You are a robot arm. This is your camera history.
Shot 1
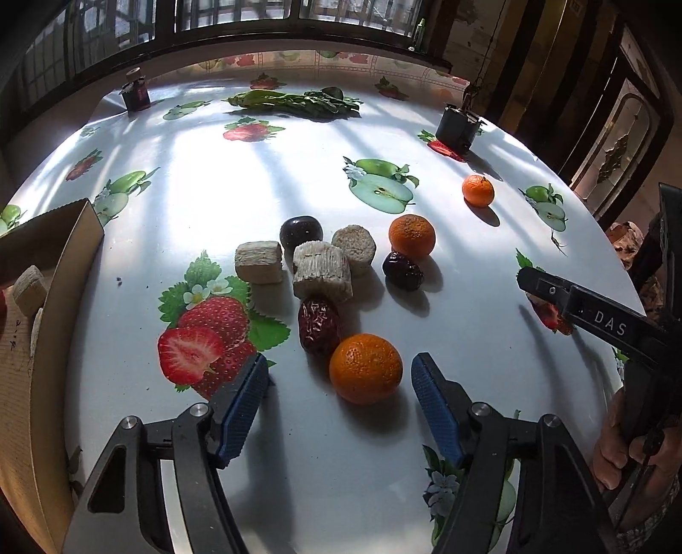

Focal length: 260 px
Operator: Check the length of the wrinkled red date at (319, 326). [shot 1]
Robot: approx. 30 millimeters
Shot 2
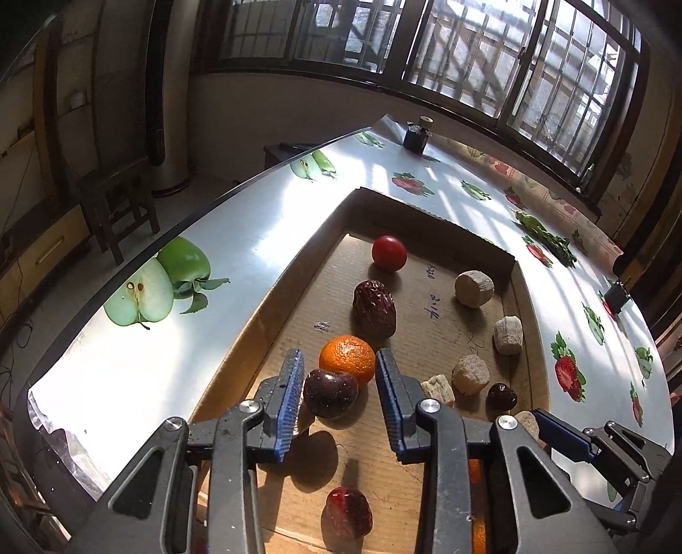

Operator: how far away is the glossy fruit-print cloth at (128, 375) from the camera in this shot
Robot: approx. 118 millimeters
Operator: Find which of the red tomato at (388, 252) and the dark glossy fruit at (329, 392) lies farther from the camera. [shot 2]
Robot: the red tomato
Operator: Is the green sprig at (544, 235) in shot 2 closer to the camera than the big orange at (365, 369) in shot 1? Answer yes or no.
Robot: no
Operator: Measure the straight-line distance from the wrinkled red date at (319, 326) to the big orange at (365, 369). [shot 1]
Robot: approx. 30 millimeters
